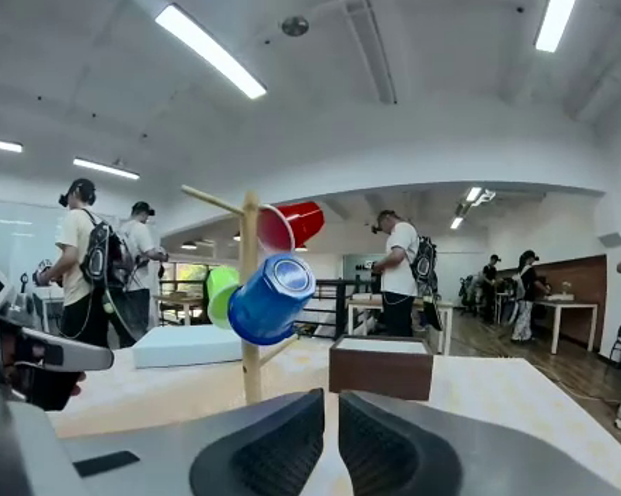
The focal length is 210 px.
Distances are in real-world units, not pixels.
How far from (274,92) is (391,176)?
2.17 metres

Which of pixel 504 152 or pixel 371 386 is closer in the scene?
pixel 371 386

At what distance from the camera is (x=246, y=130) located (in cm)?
385.5

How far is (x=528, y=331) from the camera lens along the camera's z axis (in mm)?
2525

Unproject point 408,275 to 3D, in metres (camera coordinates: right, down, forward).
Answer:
(0.845, 0.222, 1.713)

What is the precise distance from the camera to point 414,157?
253.9cm

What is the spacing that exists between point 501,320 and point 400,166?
4.17 m

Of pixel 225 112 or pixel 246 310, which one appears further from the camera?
pixel 225 112

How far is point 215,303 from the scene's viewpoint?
24.9 centimetres

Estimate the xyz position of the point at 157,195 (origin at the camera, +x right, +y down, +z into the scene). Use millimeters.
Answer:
(-3847, -1438, 4896)

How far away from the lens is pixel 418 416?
0.194 ft

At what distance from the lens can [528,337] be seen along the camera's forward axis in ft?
8.20

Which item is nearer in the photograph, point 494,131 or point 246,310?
point 246,310

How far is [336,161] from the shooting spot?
3031 mm

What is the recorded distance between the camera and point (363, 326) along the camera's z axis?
304.3cm

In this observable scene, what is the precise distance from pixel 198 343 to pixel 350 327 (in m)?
2.20

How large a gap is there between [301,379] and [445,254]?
214.32 inches
